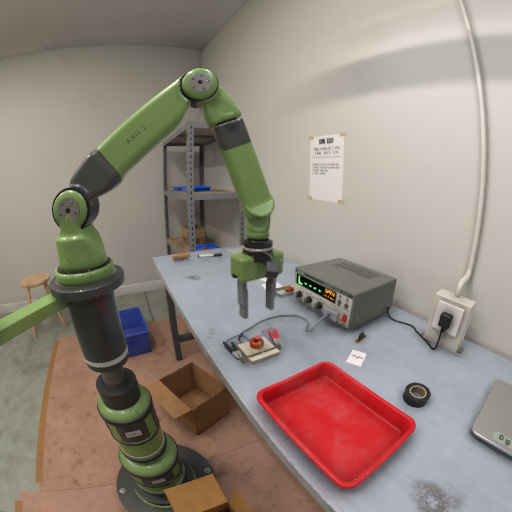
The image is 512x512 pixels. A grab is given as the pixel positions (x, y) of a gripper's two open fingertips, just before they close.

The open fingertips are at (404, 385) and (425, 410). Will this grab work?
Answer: Yes

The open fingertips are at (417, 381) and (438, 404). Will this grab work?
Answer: No

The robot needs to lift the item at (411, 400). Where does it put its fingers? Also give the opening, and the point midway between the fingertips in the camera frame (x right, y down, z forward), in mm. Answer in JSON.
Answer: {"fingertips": [[400, 390], [431, 403]], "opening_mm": 82, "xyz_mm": [344, 303, 432]}

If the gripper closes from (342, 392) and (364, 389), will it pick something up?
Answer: No

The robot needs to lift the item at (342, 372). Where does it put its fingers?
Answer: [[284, 454], [306, 442]]

